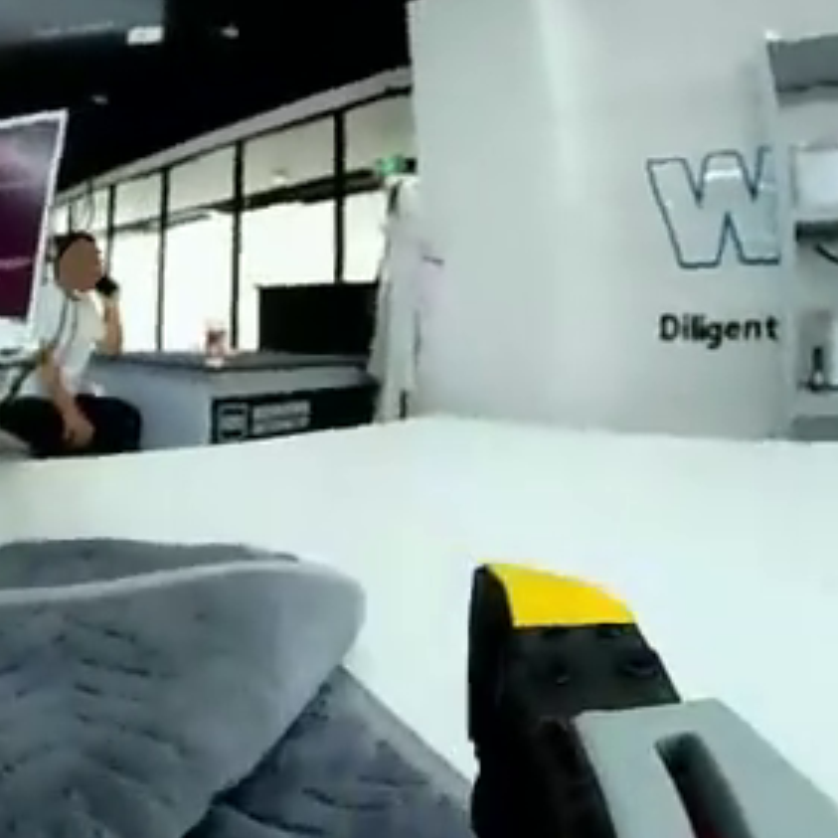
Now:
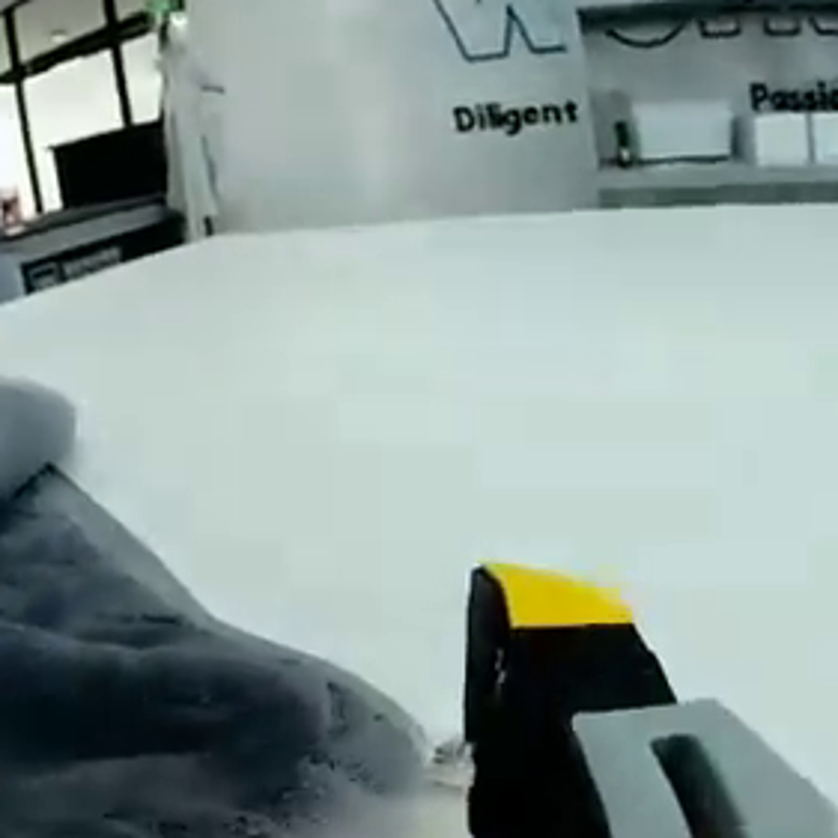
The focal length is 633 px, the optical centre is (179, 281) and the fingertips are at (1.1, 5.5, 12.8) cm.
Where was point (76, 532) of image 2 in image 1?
[388, 748]
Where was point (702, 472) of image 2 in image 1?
out of view
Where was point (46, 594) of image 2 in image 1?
[369, 817]
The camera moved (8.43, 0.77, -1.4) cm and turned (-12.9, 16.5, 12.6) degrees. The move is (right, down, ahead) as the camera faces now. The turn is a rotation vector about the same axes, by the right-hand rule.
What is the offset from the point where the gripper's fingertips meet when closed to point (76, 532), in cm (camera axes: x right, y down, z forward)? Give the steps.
Match in image 1: (388, 748)
Lens distortion: too large to triangulate
Depth by eye ≈ 22.5 cm
Right of the camera ≈ -4.0 cm
Down from the camera ≈ 9.6 cm
Offset = (right, down, depth) - fingertips = (-4.0, 9.6, 22.5) - (1.1, 5.5, 12.8) = (-5.1, 4.1, 9.7) cm
If I closed now, would that point be between the fingertips? no
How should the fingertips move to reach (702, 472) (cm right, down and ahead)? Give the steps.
Match in image 1: out of view, so can't triangulate
Depth by eye ≈ 18.5 cm
Right of the camera ≈ 21.6 cm
Down from the camera ≈ 7.9 cm
Offset = (right, down, depth) - fingertips = (21.6, 7.9, 18.5) - (1.1, 5.5, 12.8) = (20.5, 2.4, 5.7) cm
If I closed now, would that point be between the fingertips? no
